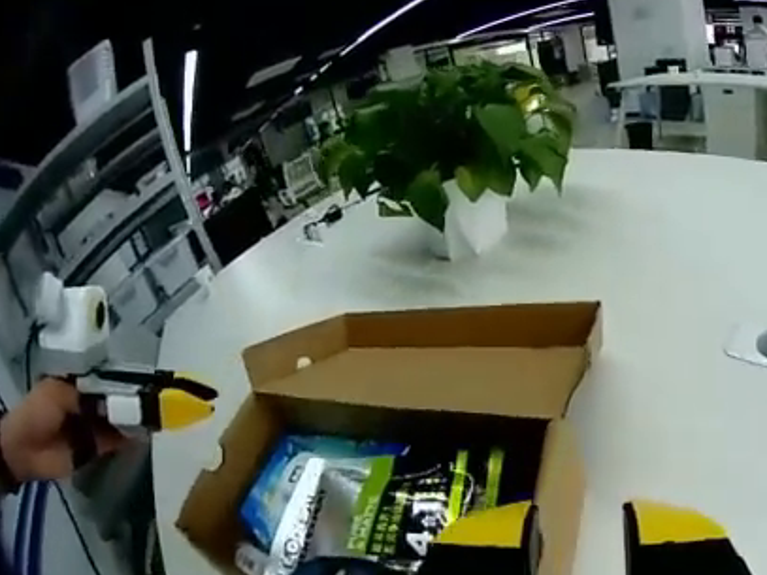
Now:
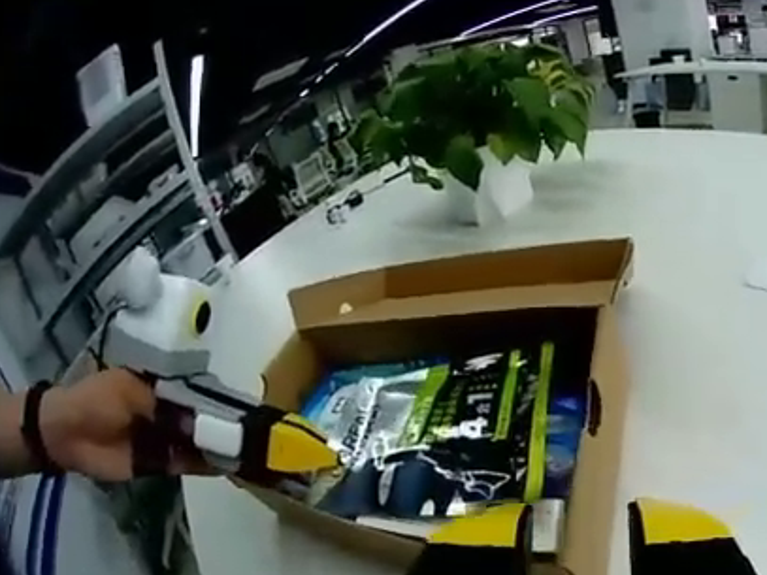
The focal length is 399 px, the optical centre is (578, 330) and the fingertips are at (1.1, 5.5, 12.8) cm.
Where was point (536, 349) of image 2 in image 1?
[484, 458]
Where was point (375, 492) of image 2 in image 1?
out of view
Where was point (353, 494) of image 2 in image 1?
out of view
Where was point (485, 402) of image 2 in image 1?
[431, 514]
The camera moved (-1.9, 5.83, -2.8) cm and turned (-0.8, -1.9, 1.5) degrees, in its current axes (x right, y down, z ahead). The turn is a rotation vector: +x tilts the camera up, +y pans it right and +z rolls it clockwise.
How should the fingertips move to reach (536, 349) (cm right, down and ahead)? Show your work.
Same point in image 1: (484, 458)
Lens distortion: small
With the camera's turn undone = (484, 458) rotated by (0.8, 1.9, -1.5) degrees = (502, 453)
Disparity in y = 453 - 349 = 104 px
Pixels from centre = 453 - 330 = 123 px
Depth = (focal length · move down - pixels from centre · move ahead) / disparity = (399 · 5.83 - 123 · (-2.8)) / 104 = (2326.17 - (-344.4)) / 104 = 2670.57 / 104 = 25.7 cm
Right of the camera = (x - centre x) · depth / focal length = (536 - 578) · 25.7 / 399 = -2.7 cm
Down from the camera = (y - centre y) · depth / focal length = (349 - 330) · 25.7 / 399 = 1.2 cm
From the fingertips = (right, down, depth) - fingertips = (-2.7, 1.2, 25.7) - (1.1, 5.5, 12.8) = (-3.8, -4.3, 12.9) cm
Between the fingers? no
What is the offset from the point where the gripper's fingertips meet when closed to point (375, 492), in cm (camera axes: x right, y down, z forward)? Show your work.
Same point in image 1: out of view, so can't triangulate
Depth ≈ 18.2 cm
Right of the camera ≈ -10.9 cm
Down from the camera ≈ 8.7 cm
From the fingertips = (right, down, depth) - fingertips = (-10.9, 8.7, 18.2) - (1.1, 5.5, 12.8) = (-12.0, 3.2, 5.4) cm
Between the fingers? no
